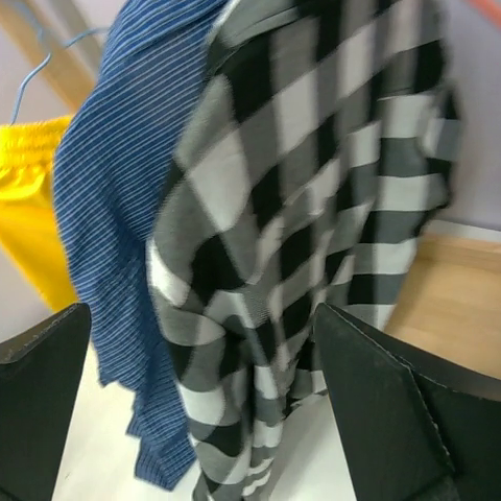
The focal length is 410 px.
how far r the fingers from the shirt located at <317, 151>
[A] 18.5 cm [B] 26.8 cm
[A]
